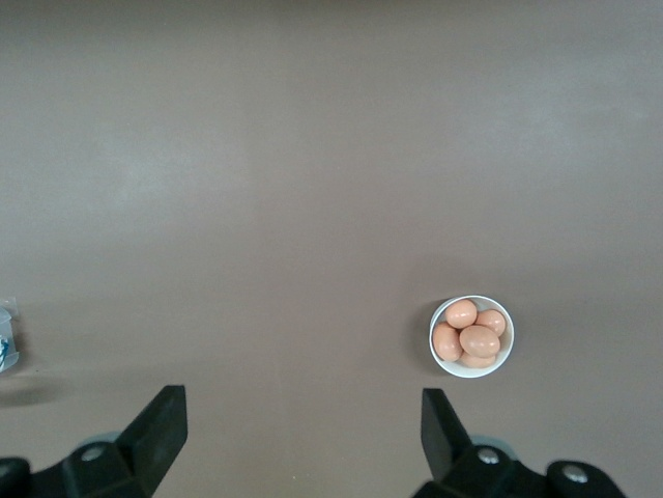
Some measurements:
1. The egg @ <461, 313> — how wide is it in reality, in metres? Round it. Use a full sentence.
The egg @ <461, 313> is roughly 0.05 m across.
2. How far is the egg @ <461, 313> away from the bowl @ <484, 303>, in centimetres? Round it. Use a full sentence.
The actual distance between the egg @ <461, 313> and the bowl @ <484, 303> is close to 5 cm.
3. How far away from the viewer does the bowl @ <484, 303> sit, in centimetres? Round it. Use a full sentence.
The depth of the bowl @ <484, 303> is 57 cm.
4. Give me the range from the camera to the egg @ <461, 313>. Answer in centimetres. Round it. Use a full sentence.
The camera sees the egg @ <461, 313> at a depth of 55 cm.
